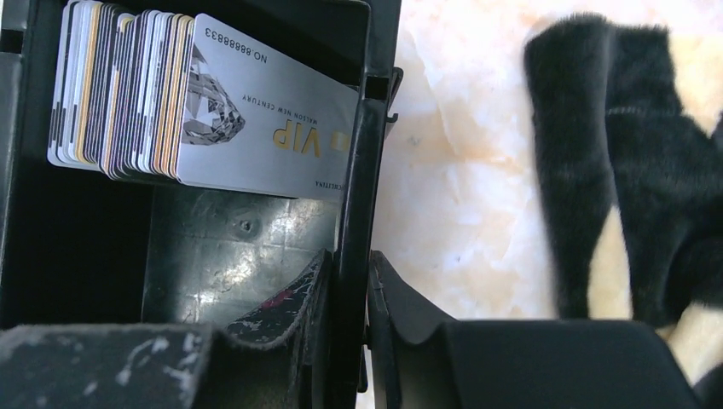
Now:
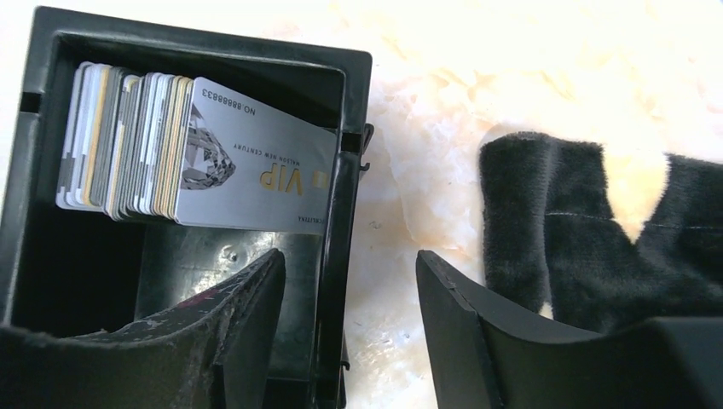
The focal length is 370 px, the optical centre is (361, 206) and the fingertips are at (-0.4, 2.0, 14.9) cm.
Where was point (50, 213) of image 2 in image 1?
[41, 169]
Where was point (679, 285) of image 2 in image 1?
out of view
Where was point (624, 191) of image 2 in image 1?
[695, 78]
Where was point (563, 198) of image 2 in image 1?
[625, 93]
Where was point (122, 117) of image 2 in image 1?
[116, 61]
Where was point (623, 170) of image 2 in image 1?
[693, 55]
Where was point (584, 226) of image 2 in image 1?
[650, 122]
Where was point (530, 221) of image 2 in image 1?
[590, 117]
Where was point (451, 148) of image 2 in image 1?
[491, 50]
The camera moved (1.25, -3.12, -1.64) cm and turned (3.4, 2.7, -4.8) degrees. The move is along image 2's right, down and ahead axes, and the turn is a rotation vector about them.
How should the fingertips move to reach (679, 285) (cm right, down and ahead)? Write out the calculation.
Same point in image 1: out of view, so can't triangulate
Depth by eye ≈ 20.0 cm
Right of the camera ≈ 17.5 cm
Down from the camera ≈ 4.3 cm
From the fingertips = (right, down, depth) - fingertips = (17.5, 4.3, 20.0) - (-0.4, 2.0, 14.9) = (17.9, 2.3, 5.1) cm
Between the fingers? no
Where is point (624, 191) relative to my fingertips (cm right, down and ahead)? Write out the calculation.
Same point in image 1: (695, 78)
Lens distortion: small
With the camera's turn undone = (695, 78) rotated by (-3.4, -2.7, 4.8) degrees = (668, 133)
Parallax in y = 133 - 191 = -58 px
Pixels from centre = 133 - 206 = -73 px
Depth = (focal length × move down - pixels from centre × move ahead) / parallax = (370 × (-3.12) - (-73) × (-1.64)) / (-58) = (-1154.4 - 119.72) / (-58) = -1274.12 / (-58) = 22.0 cm
Right of the camera ≈ 15.9 cm
Down from the camera ≈ -0.9 cm
From the fingertips = (right, down, depth) - fingertips = (15.9, -0.9, 22.0) - (-0.4, 2.0, 14.9) = (16.3, -2.9, 7.1) cm
Between the fingers? no
